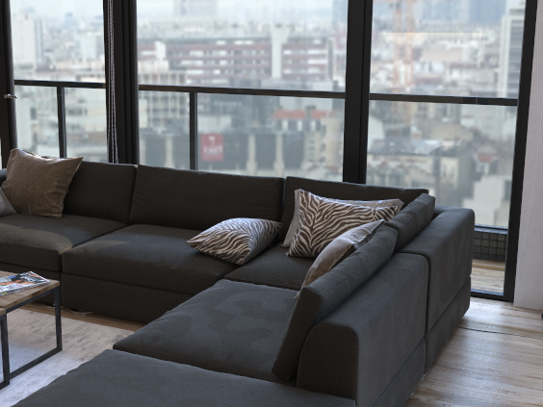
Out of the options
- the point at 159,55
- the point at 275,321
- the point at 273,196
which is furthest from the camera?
the point at 159,55

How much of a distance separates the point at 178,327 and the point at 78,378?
1.84 ft

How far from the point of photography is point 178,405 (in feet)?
8.81

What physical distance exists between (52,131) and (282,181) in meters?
2.05

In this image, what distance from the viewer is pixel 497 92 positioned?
186 inches

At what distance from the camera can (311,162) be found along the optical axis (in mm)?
5231

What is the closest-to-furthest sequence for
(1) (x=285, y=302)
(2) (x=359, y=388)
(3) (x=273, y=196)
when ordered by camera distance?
(2) (x=359, y=388) < (1) (x=285, y=302) < (3) (x=273, y=196)

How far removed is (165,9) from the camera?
5420mm

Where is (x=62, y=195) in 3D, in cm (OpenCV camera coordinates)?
(-128, -5, 515)

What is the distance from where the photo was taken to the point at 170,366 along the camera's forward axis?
303cm

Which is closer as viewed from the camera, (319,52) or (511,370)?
(511,370)

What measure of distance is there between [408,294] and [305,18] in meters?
2.23

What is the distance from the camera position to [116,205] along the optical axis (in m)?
5.12

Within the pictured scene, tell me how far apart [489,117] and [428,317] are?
1.48 metres

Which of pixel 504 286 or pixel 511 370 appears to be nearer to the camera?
pixel 511 370

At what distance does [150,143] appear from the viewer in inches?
223

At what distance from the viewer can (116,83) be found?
5.61 m

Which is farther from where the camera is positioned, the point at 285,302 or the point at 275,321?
the point at 285,302

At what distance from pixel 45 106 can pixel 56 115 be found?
0.36ft

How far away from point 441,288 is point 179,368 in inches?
56.6

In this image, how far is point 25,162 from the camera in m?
5.23

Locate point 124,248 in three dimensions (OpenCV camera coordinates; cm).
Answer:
(-77, 24, 445)

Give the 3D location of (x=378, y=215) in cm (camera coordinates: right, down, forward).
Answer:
(52, 6, 421)
